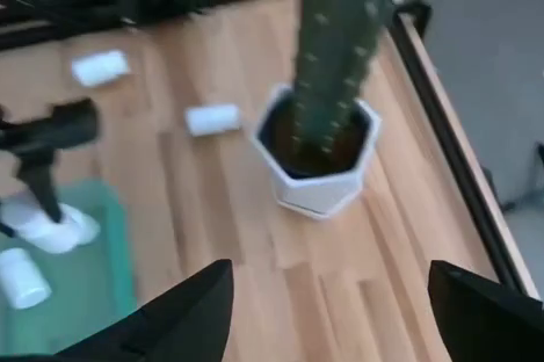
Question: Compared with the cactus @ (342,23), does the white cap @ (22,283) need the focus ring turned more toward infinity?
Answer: Yes.

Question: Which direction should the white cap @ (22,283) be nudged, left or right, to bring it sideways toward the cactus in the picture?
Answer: Right.

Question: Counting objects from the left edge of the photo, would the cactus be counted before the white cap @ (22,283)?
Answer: No.

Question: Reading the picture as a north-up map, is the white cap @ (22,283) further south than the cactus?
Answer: Yes.

